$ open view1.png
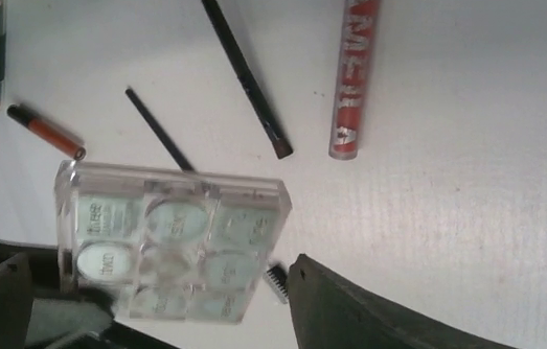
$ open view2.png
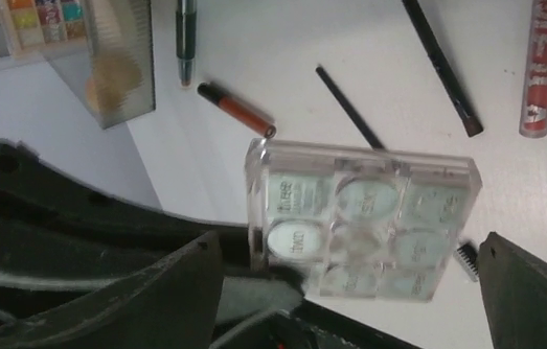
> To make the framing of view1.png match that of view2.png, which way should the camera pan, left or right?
left
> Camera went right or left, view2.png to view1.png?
right
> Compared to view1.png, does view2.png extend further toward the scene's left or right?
left
